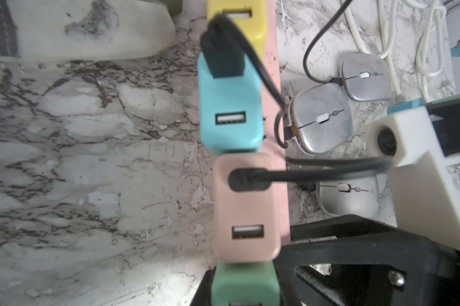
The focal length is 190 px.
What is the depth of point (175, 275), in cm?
12.9
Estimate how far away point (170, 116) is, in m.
0.136
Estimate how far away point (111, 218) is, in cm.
11.4
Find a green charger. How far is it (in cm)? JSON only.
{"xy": [245, 289], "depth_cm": 6.5}
